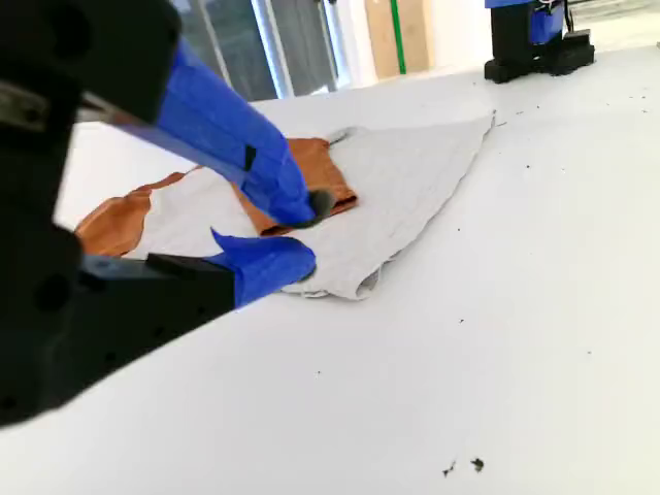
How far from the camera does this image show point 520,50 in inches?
21.76

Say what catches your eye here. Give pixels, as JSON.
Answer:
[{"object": "shirt", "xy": [402, 186]}]
